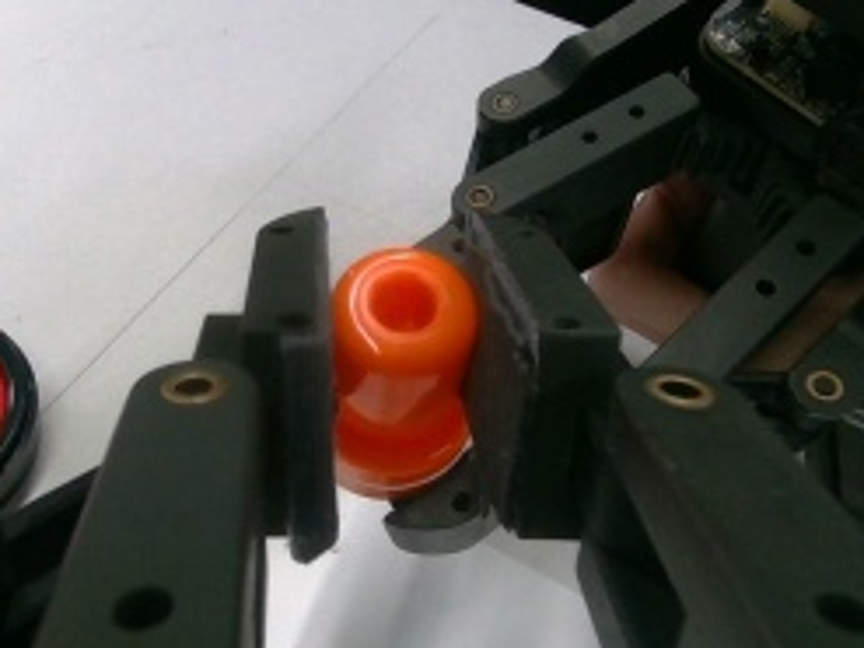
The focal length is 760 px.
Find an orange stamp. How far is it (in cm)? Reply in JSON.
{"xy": [400, 366], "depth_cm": 9.9}
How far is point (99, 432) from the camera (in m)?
0.190
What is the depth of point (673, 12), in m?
0.141
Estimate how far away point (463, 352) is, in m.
0.102
